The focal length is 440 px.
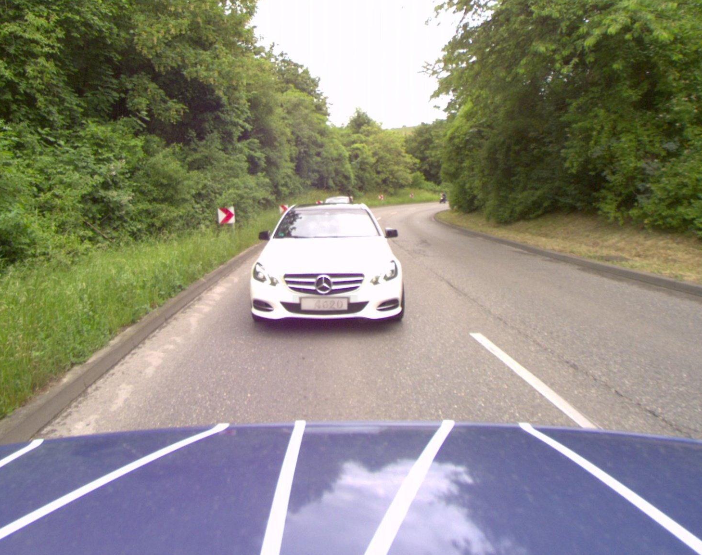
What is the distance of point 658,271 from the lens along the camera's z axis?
29.1 ft

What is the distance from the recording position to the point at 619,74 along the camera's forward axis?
30.3ft

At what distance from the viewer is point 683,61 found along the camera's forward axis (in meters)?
9.07

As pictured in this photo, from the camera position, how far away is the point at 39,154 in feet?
26.4

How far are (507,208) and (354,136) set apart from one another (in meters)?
37.5

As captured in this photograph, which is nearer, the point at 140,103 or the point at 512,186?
the point at 140,103

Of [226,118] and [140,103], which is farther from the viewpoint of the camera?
[226,118]

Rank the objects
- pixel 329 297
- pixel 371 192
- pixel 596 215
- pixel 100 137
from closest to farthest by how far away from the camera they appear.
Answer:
pixel 329 297, pixel 100 137, pixel 596 215, pixel 371 192

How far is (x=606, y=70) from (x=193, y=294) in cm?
1049

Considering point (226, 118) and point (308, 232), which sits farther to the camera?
point (226, 118)

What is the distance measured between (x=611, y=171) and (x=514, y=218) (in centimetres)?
716

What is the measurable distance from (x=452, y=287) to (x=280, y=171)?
22.8 metres

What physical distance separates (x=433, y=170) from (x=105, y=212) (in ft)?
236

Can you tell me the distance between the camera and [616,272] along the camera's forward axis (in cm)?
898

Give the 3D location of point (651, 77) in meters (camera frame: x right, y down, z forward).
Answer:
(6.53, -4.43, 9.87)

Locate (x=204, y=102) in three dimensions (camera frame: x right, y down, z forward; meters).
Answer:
(-6.89, -8.05, 18.74)

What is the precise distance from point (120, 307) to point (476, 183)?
70.8 ft

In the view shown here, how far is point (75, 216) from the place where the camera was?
26.6 ft

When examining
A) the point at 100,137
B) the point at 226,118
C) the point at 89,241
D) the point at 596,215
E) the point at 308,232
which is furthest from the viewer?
the point at 226,118

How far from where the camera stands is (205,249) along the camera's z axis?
28.1ft

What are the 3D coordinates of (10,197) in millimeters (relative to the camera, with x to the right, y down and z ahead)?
(-5639, -1280, 6503)

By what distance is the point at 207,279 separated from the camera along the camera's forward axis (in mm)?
8115

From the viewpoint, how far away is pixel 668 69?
930cm
